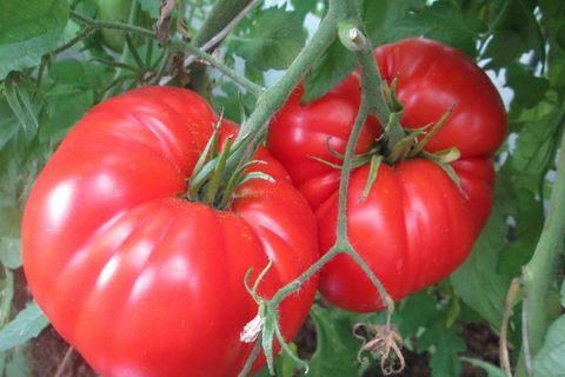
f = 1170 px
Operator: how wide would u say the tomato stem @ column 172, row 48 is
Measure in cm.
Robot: About 0.5 cm
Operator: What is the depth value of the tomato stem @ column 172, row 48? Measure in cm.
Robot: About 44.5 cm
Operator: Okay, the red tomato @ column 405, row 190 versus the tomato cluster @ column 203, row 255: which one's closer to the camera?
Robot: The tomato cluster
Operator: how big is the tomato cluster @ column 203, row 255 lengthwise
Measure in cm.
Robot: About 16.6 cm
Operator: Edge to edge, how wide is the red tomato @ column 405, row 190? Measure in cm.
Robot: About 10.6 cm
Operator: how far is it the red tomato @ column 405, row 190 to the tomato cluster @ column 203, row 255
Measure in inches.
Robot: About 3.8 in
